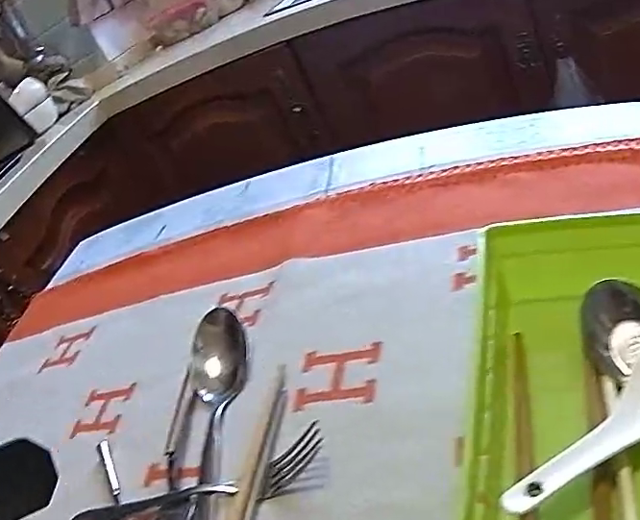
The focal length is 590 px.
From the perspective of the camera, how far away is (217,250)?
1.617 ft

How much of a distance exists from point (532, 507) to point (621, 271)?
0.138m

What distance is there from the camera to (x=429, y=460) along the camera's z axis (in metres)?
0.244

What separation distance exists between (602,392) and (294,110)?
31.17 inches

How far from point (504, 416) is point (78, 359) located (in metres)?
0.345

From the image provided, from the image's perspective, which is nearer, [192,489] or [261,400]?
[192,489]

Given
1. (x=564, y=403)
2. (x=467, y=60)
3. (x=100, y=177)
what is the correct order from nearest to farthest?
(x=564, y=403) < (x=467, y=60) < (x=100, y=177)

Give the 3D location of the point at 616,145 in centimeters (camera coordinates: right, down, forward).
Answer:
(22.5, -10.2, 41.6)

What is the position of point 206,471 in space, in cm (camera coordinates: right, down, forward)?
(-5.9, 10.7, 28.5)

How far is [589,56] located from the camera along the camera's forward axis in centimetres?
81.6

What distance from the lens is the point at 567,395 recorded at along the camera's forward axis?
0.243 meters

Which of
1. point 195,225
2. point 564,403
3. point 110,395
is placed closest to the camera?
point 564,403

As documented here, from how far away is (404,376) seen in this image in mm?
293

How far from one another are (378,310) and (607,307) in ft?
0.455

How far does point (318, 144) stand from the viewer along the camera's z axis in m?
0.976

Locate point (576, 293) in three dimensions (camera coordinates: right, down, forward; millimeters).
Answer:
(133, 12, 289)

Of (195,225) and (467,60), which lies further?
(467,60)

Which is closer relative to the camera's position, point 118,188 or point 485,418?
point 485,418

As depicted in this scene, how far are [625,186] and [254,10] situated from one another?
37.09 inches

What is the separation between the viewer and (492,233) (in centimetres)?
29.2

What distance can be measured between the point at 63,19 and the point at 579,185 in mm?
1066

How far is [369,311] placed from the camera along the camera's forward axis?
1.138ft

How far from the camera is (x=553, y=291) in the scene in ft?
0.961
